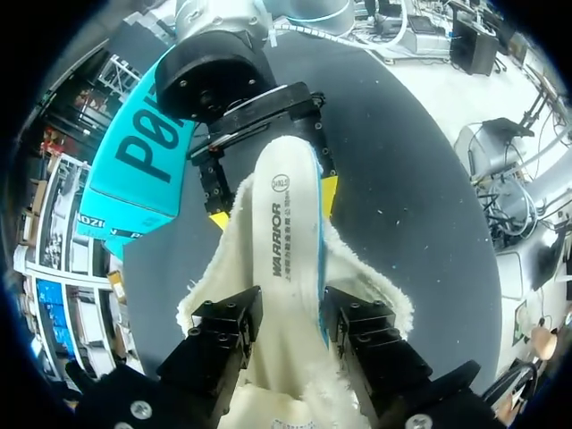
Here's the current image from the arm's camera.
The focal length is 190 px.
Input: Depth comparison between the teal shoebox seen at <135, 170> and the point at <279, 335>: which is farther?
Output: teal shoebox seen at <135, 170>
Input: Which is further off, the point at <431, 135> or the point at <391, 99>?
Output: point at <391, 99>
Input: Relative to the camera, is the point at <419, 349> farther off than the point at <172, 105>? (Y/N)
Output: Y
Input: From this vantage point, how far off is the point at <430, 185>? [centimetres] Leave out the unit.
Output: 14.2
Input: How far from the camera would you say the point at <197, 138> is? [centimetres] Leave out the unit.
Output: 27.3
